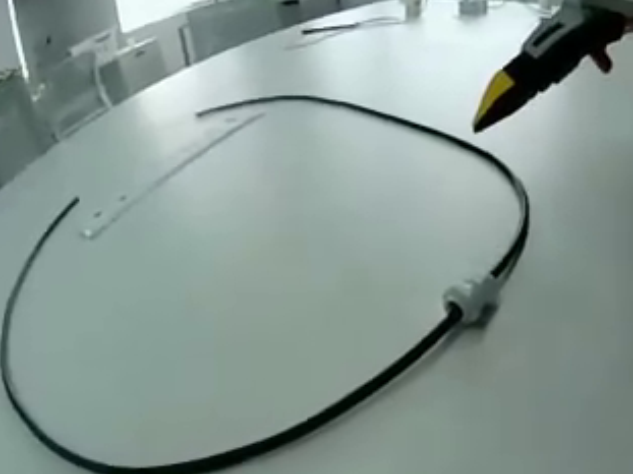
The surface at <538, 442> and the gland at <473, 302> differ in depth, and the closer of them is the surface at <538, 442>.
The estimated distance from the surface at <416, 51> to the gland at <473, 302> is 72.0 cm.
For the surface at <125, 171> versus the surface at <332, 153>, closer to the camera is the surface at <332, 153>.
In the real scene, the surface at <538, 442> and the surface at <436, 3> are separated by 192.3 cm, point to point.
The camera is separated from the surface at <436, 3> by 165.9 cm.
The distance of the surface at <149, 318> from the surface at <125, 171> is about 34.0 cm.
The distance between the lens and the surface at <393, 51> is 82.6 cm.
Of the two, the surface at <149, 318> and the surface at <416, 51>, the one nearest the camera is the surface at <149, 318>.
